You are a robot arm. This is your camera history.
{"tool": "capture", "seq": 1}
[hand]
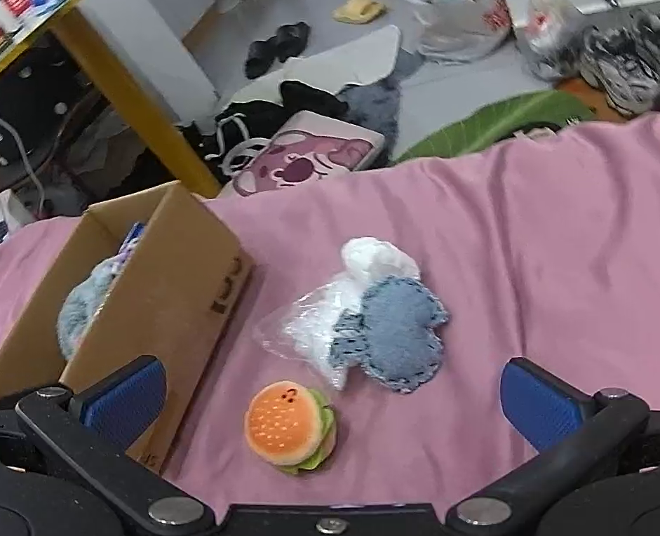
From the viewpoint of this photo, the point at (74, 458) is 67 mm away.
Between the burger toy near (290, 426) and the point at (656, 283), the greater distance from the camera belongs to the burger toy near (290, 426).
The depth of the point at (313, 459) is 277 mm.
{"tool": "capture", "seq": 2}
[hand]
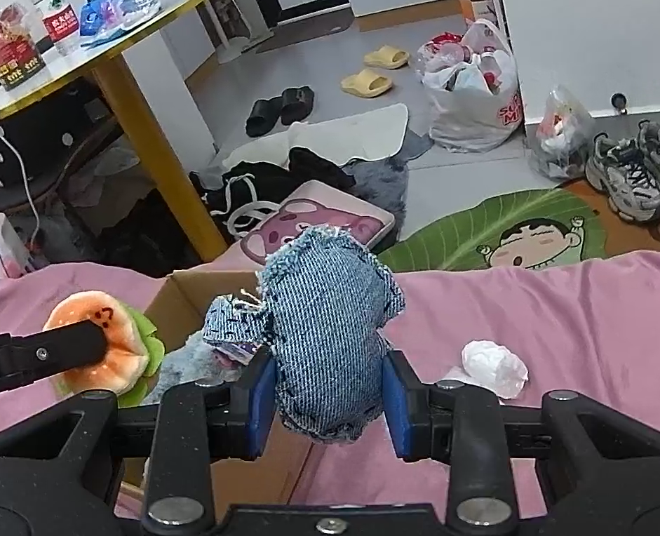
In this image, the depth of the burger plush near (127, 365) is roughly 207 mm.
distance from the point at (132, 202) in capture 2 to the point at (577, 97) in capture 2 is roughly 1313 mm
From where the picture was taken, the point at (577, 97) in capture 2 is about 1175 mm away.
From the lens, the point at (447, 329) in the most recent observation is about 419 mm away.
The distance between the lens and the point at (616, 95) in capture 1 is 876 mm.
